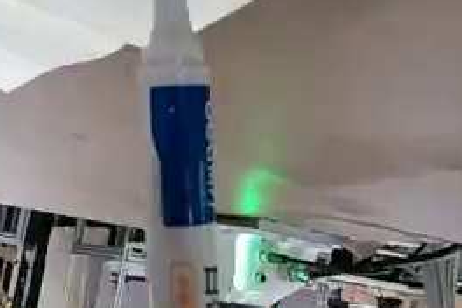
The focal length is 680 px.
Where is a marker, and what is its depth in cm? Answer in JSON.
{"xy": [182, 268], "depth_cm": 13.1}
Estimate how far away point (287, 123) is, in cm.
36.9
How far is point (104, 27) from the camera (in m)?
0.234
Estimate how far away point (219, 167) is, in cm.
54.0
